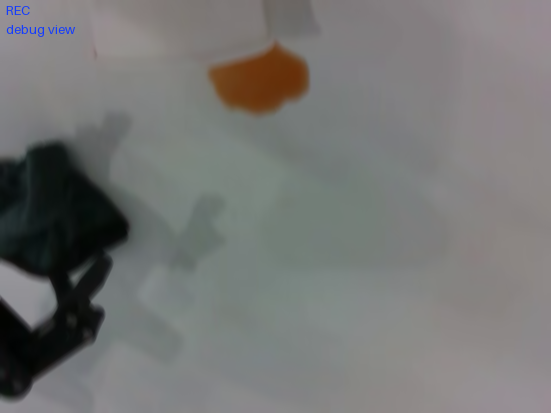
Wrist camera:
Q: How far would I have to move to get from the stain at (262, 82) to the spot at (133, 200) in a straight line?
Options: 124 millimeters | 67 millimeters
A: 124 millimeters
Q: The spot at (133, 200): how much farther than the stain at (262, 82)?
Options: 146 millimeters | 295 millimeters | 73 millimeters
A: 73 millimeters
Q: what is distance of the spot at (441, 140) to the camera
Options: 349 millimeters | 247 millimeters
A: 247 millimeters
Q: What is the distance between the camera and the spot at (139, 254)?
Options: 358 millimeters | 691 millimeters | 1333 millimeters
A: 358 millimeters
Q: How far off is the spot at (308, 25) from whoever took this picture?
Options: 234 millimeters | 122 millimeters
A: 234 millimeters
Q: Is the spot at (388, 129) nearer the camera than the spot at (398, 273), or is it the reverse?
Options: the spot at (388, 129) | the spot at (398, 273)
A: the spot at (388, 129)
